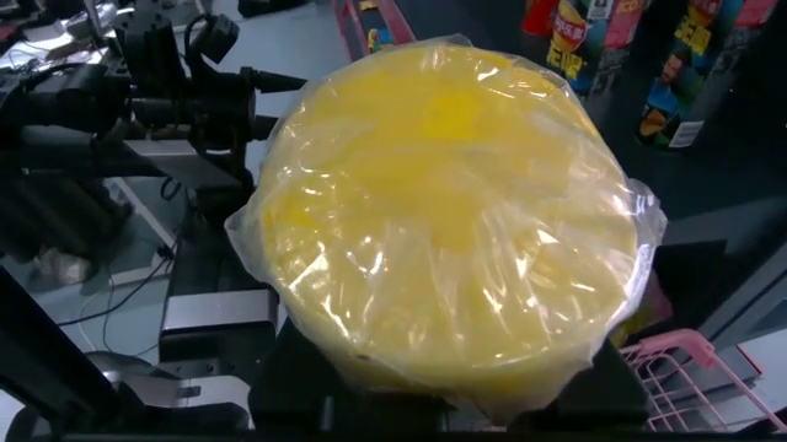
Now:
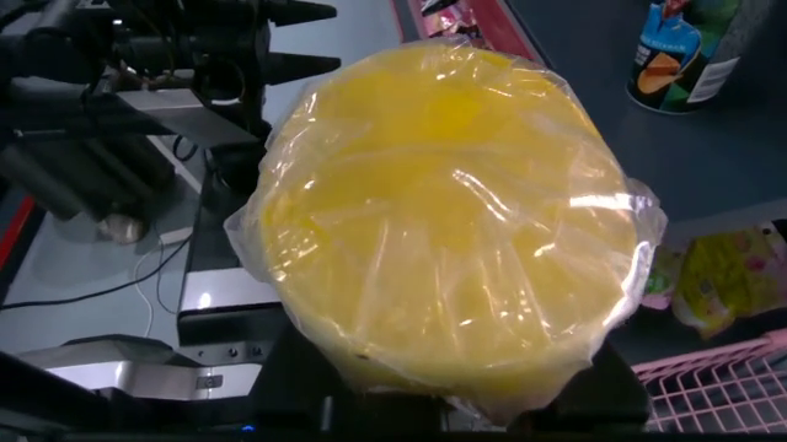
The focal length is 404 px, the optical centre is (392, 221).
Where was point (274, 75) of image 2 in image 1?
[260, 132]
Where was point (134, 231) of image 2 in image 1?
[81, 271]
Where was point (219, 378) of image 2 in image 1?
[197, 389]
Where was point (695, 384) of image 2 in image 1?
hidden
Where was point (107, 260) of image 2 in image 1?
[48, 301]
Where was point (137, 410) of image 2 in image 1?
[135, 404]
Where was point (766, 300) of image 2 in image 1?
[644, 318]
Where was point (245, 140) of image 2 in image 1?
[229, 183]
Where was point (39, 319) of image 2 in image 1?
out of view
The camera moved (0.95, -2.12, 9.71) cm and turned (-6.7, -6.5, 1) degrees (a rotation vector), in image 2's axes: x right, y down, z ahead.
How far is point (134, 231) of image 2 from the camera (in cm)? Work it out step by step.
Match in image 1: (81, 271)
Lens distortion: small
Without the rotation = (81, 271) rotated by (6.7, 6.5, -1) degrees = (151, 226)
Shift in x = 151 − 134 = 17 px
Pixels from centre = 151 − 392 = -241 px
Depth = (focal length × move right − pixels from centre × move ahead) ÷ shift = (404 × 0.95 − (-241) × 9.71) ÷ 17 = (383.8 − (-2340.11)) ÷ 17 = 2723.91 ÷ 17 = 160.2 cm
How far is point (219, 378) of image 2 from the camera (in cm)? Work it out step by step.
Match in image 1: (197, 389)
Lens distortion: small
Without the rotation = (197, 389) rotated by (6.7, 6.5, -1) degrees = (259, 332)
Shift in y = 332 − 378 = -46 px
Pixels from centre = 332 − 221 = 111 px
Depth = (focal length × move down − pixels from centre × move ahead) ÷ shift = (404 × (-2.12) − 111 × 9.71) ÷ (-46) = (-856.48 − 1077.81) ÷ (-46) = -1934.29 ÷ (-46) = 42.0 cm
